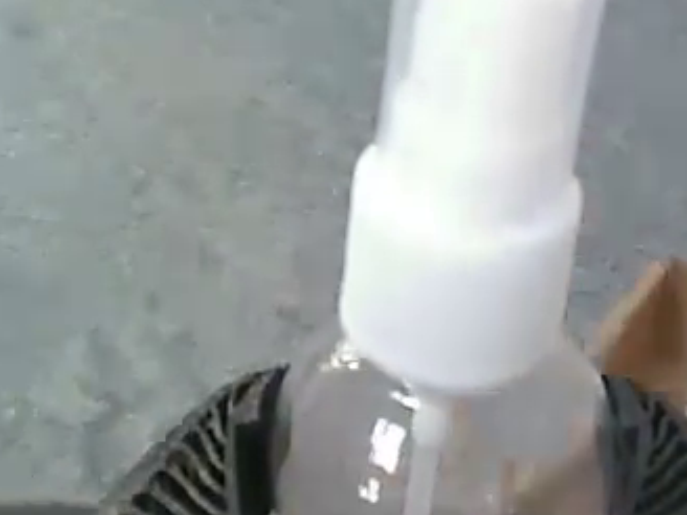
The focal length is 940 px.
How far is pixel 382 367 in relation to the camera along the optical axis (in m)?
0.11

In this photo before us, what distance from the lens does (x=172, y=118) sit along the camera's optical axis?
1.650 feet

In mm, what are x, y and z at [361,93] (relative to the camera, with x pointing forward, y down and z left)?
(511, -89, -9)

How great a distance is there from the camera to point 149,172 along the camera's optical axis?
1.548ft

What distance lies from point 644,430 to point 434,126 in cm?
4.8

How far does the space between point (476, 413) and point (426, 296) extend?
0.055 ft

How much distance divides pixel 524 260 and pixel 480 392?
17 millimetres

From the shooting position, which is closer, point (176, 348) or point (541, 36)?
point (541, 36)

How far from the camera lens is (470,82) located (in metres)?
0.09

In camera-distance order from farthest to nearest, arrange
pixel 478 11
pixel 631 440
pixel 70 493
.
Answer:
pixel 70 493 > pixel 631 440 > pixel 478 11

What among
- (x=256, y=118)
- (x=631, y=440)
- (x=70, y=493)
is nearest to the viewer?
(x=631, y=440)

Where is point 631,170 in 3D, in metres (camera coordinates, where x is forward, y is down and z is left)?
(0.472, -0.045, -0.148)

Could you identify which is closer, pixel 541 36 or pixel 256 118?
pixel 541 36

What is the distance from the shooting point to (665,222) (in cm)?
45.0

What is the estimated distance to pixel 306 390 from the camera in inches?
4.75

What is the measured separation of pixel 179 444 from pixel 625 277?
354 millimetres

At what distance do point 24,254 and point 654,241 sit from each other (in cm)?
28.7

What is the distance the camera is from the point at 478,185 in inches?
3.71

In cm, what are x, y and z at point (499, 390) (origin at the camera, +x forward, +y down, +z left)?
(10.7, 1.5, -1.8)

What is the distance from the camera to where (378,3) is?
55.5 cm

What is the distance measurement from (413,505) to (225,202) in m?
0.35

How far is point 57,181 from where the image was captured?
0.47m
